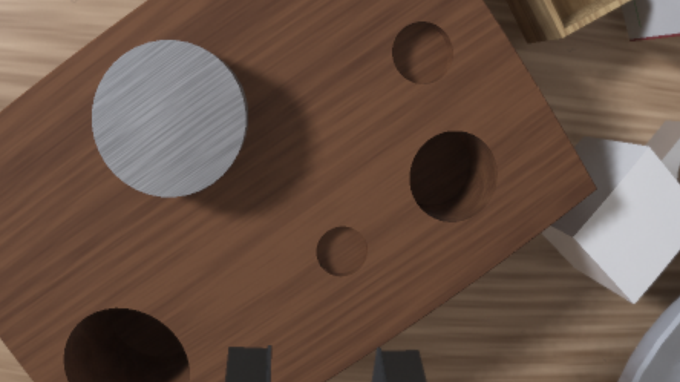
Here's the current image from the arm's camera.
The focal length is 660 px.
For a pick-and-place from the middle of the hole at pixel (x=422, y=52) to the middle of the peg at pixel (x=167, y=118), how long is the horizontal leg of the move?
0.069 meters
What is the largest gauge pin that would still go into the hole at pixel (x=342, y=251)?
0.014 meters
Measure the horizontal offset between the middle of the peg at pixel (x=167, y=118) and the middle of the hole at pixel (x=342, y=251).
0.058 meters
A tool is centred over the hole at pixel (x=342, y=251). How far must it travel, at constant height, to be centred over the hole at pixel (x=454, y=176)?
0.037 meters
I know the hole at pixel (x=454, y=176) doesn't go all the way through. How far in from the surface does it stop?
0.028 meters
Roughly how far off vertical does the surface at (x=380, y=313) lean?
90°
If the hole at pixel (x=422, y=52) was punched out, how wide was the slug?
0.017 meters
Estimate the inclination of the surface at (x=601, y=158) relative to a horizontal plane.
90°
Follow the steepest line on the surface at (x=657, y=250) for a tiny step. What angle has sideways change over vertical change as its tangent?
90°
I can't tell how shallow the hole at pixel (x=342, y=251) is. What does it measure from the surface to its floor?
0.004 meters
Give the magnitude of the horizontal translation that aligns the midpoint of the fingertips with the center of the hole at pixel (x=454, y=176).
0.051 meters
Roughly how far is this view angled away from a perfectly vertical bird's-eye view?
10°
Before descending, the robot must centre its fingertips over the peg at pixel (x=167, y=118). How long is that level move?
0.059 meters
